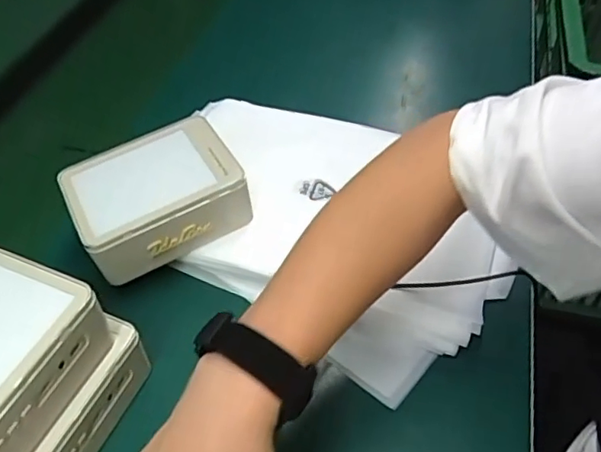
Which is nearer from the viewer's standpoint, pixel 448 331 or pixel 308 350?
pixel 308 350

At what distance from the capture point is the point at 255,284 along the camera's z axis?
1.555 feet

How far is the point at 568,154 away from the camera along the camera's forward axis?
27.4 centimetres

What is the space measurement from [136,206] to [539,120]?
311 millimetres

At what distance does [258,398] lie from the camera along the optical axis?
0.908 ft

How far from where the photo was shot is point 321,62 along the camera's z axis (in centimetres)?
184.9

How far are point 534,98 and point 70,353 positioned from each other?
0.314 meters

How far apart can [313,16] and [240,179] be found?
1372mm

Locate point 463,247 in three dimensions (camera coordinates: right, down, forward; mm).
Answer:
(139, 19, 477)

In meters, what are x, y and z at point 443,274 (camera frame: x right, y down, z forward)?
(0.122, 0.041, 0.479)

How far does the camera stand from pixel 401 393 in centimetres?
41.8

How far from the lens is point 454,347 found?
1.400 ft

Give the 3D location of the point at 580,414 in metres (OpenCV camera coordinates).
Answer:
(0.264, 0.178, 0.529)

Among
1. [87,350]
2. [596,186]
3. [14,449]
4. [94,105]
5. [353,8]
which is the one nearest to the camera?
[596,186]

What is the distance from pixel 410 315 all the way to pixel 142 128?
121.1cm

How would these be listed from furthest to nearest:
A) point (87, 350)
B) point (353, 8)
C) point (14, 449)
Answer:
point (353, 8) → point (87, 350) → point (14, 449)

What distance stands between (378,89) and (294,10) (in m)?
0.513

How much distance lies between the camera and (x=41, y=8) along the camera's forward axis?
107.8 cm

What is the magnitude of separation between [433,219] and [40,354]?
244mm

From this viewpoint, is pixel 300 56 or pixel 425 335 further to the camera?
pixel 300 56

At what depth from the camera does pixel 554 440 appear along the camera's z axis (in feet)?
1.712

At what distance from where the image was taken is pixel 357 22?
179.3 cm

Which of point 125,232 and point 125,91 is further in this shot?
point 125,91
